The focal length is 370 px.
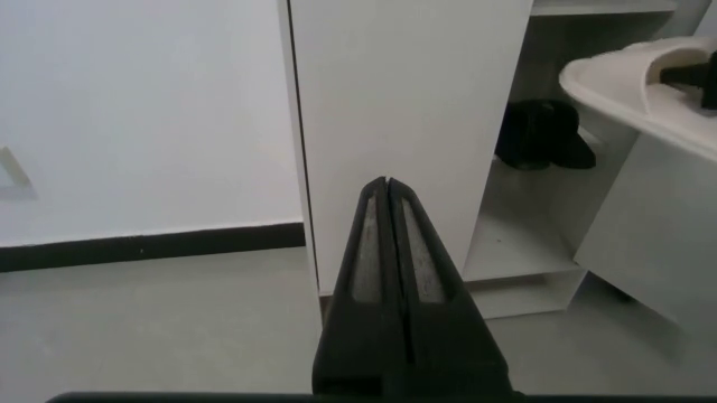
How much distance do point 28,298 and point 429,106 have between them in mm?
1038

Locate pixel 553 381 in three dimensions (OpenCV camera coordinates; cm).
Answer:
(40.1, 35.7, 73.3)

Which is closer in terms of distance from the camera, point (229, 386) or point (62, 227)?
point (229, 386)

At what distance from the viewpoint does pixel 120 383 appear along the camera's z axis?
71.3 cm

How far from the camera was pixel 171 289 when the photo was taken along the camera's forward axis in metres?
0.887

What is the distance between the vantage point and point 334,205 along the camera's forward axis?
530mm

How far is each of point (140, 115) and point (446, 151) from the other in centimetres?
62.4

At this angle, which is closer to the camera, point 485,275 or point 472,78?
point 472,78

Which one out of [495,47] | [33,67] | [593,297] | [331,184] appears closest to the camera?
[495,47]

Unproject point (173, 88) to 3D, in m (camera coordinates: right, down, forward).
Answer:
(-0.363, -0.231, 0.719)

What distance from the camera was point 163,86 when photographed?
71.4 cm

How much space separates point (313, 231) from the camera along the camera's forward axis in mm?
551

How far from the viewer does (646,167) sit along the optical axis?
57.9 cm

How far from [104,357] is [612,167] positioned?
1072 mm

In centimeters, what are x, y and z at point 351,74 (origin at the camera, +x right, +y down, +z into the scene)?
(-0.6, -15.1, 41.9)

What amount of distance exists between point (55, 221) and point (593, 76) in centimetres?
110.0

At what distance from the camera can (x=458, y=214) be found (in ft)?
1.905

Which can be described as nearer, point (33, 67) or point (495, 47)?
point (495, 47)

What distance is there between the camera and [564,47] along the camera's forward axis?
0.754 metres

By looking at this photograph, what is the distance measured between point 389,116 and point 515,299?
0.600m

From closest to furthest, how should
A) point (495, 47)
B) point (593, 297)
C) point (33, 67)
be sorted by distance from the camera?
point (495, 47) → point (33, 67) → point (593, 297)

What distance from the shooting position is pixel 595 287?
89.3 centimetres

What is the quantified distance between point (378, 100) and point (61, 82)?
0.644 metres
